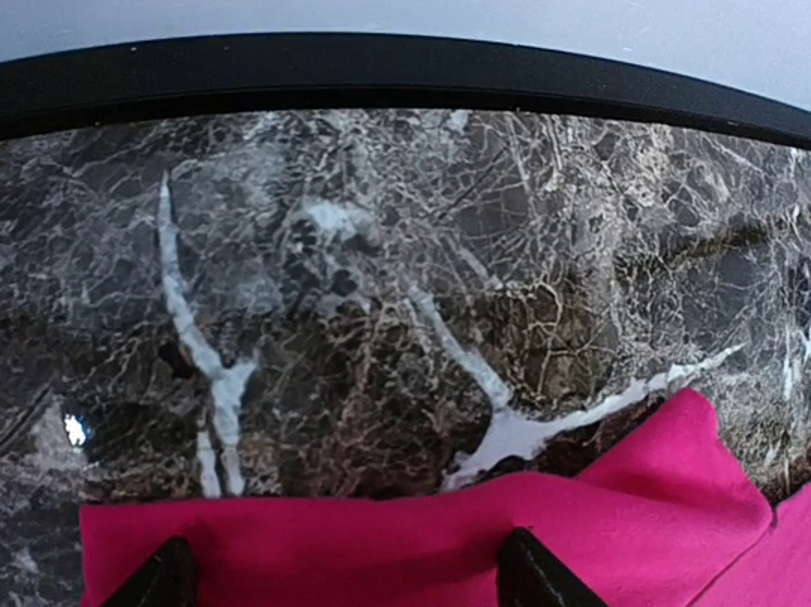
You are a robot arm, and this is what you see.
[INFO] the cloth at (x=664, y=511) distance along gripper axis (cm): 1.1
[INFO] the cloth at (x=664, y=511) offset from gripper (L/R) (cm; count left as positive): -8.2
